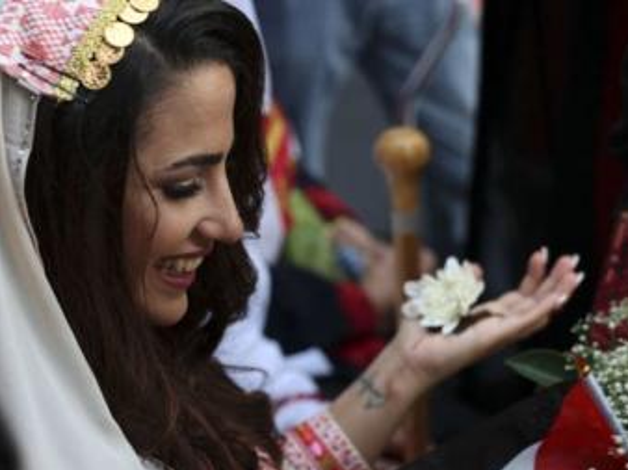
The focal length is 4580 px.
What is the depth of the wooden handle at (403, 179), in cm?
391.6
